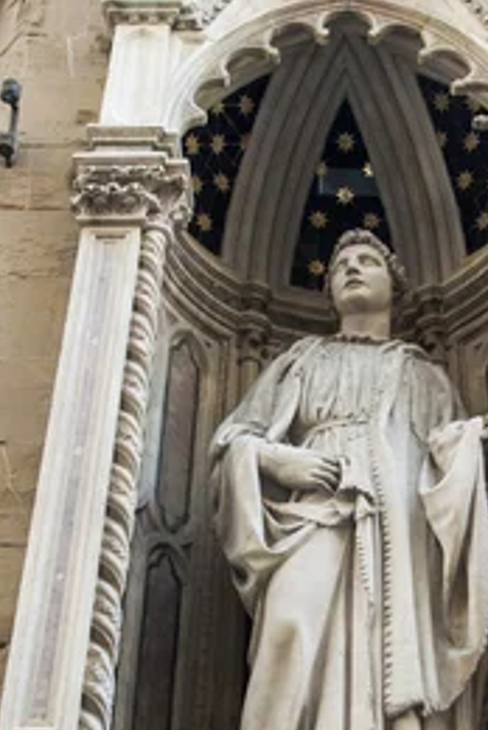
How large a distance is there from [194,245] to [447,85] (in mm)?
1544

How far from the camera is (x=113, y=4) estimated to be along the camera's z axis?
25.2 feet

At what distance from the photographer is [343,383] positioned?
674cm

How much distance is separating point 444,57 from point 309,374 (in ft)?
6.34

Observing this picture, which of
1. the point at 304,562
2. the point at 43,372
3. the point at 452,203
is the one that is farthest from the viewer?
the point at 452,203

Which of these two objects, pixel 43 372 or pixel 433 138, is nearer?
pixel 43 372

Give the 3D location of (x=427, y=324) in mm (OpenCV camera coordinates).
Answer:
(912, -202, 7786)

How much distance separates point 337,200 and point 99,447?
9.89 feet

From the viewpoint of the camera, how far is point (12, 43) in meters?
8.79

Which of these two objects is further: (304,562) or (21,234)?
(21,234)

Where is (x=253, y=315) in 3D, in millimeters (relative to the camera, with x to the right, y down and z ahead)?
(51, -241, 7862)

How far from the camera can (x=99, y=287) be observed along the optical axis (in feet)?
21.2

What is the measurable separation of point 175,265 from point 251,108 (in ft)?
4.17

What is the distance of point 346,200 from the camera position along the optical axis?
27.5 feet

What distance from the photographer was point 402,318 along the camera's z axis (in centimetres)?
789

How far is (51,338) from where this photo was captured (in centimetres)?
707

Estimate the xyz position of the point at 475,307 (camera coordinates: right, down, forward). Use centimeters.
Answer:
(113, -28, 766)

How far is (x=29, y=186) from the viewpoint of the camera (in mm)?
7828

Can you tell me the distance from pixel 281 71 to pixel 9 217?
1.63m

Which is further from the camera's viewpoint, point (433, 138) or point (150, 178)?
point (433, 138)

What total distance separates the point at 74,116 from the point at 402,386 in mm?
2538

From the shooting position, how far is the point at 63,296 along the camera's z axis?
728cm

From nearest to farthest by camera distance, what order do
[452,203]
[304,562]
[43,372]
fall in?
1. [304,562]
2. [43,372]
3. [452,203]
